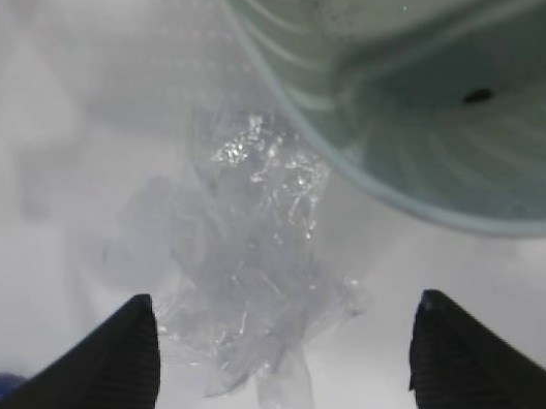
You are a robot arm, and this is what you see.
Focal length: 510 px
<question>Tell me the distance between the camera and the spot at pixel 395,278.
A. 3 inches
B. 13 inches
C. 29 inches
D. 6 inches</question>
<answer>D</answer>
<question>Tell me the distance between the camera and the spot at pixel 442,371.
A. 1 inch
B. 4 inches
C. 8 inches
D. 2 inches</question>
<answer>B</answer>
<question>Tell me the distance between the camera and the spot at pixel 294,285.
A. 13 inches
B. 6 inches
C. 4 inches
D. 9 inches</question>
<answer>B</answer>
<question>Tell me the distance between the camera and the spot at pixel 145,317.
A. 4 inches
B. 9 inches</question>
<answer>A</answer>
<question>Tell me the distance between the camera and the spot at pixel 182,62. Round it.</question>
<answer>6 inches</answer>
